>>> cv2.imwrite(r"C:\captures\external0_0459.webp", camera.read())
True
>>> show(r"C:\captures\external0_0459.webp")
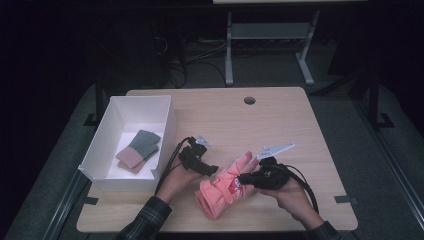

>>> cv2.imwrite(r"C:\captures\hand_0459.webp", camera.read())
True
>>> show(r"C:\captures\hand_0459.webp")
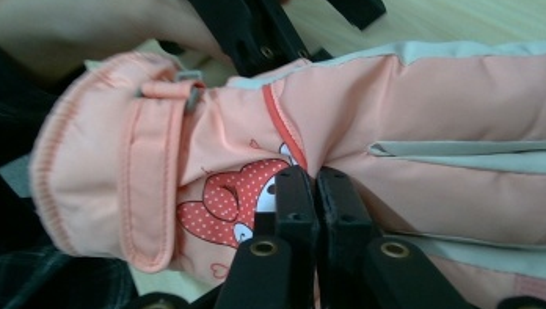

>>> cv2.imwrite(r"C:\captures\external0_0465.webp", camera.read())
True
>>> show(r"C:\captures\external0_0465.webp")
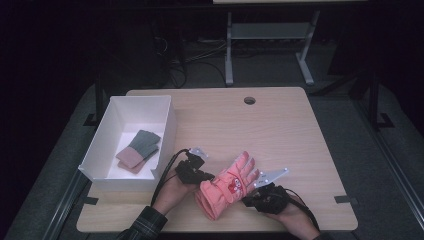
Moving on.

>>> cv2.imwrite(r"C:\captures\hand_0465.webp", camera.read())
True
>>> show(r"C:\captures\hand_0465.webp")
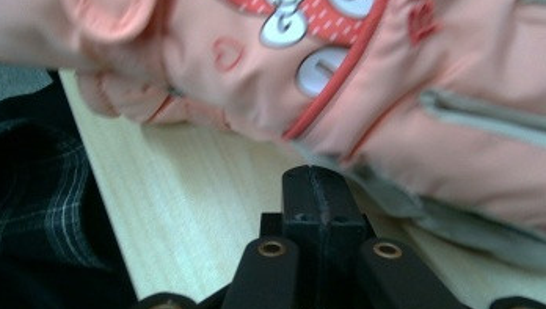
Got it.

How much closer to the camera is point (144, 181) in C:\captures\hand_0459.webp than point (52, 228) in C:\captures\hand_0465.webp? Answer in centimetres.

7.7 cm

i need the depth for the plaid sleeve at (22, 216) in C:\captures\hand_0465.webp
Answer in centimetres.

about 20.7 cm

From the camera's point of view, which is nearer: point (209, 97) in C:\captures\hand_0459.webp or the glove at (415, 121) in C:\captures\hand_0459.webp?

the glove at (415, 121) in C:\captures\hand_0459.webp

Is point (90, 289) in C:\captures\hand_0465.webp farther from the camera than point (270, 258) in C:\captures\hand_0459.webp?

yes

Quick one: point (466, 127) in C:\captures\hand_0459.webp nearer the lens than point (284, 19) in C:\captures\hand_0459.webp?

yes

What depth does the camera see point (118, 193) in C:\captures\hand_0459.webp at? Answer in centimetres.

about 13.2 cm

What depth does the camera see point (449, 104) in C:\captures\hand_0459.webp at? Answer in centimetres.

about 9.3 cm

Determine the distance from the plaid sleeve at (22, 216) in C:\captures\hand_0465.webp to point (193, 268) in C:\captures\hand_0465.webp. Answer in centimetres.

about 14.6 cm

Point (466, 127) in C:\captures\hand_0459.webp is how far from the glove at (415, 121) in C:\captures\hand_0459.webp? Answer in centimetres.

about 1.3 cm

